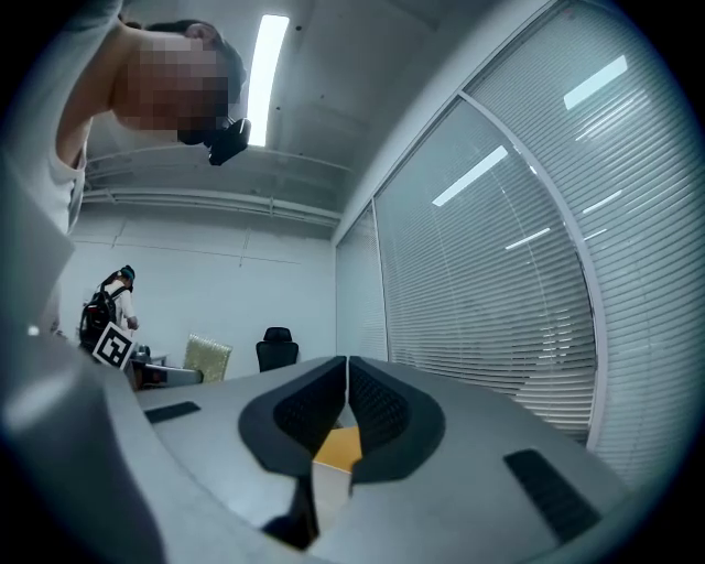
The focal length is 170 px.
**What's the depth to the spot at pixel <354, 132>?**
The spot at pixel <354, 132> sits about 1911 millimeters away.

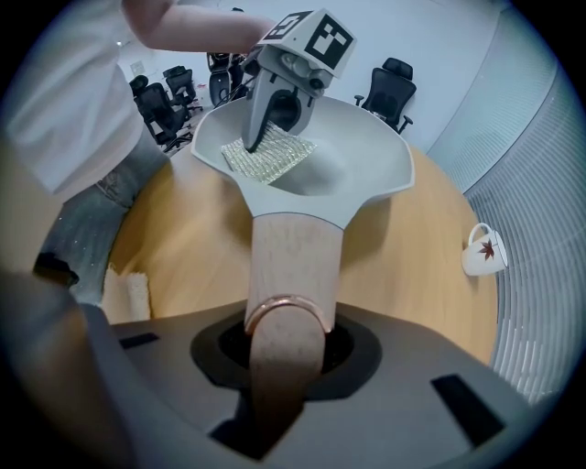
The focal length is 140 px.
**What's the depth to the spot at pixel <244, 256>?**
The spot at pixel <244, 256> sits about 169 millimeters away.

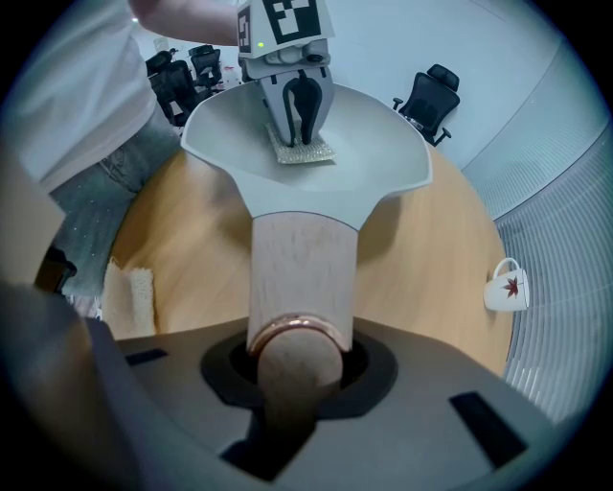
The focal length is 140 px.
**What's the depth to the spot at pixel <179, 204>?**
The spot at pixel <179, 204> sits about 175 millimeters away.

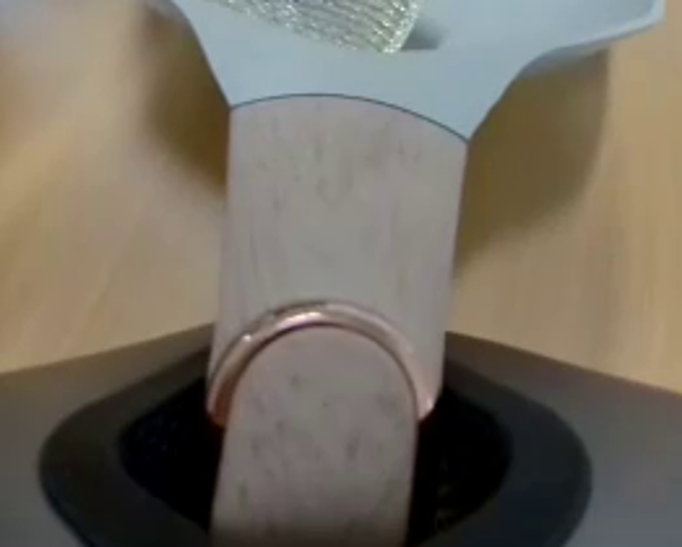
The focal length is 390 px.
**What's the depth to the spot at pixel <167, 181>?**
The spot at pixel <167, 181> sits about 175 millimeters away.

